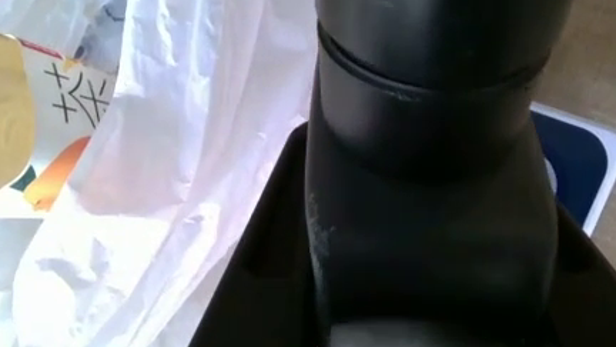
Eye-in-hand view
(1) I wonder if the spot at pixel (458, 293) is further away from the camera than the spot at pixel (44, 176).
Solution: no
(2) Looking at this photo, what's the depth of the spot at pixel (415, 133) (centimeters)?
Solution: 6.0 centimeters
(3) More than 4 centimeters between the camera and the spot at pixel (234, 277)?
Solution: yes
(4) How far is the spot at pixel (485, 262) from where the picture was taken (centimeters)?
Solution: 6.4 centimeters
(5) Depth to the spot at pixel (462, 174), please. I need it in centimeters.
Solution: 6.6 centimeters
